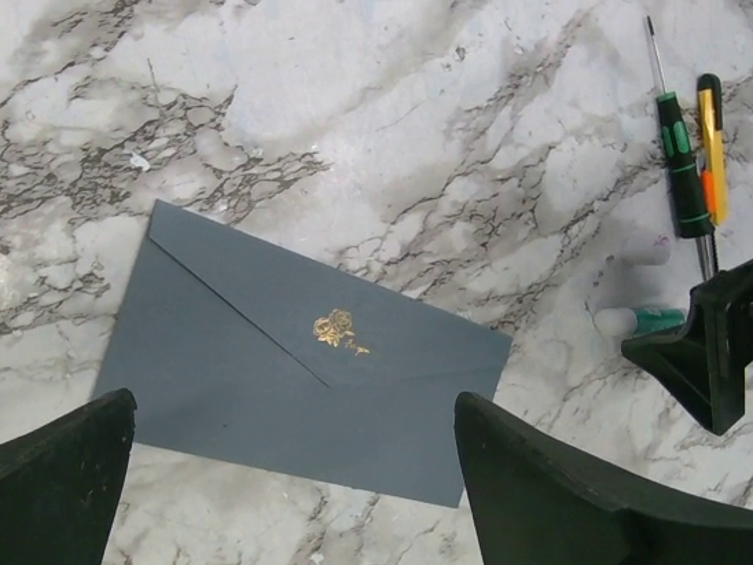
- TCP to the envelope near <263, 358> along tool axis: 84 mm
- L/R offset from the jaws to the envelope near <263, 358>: left: 21 mm
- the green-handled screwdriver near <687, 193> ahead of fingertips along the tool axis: 225 mm
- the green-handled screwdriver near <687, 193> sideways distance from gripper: right: 258 mm
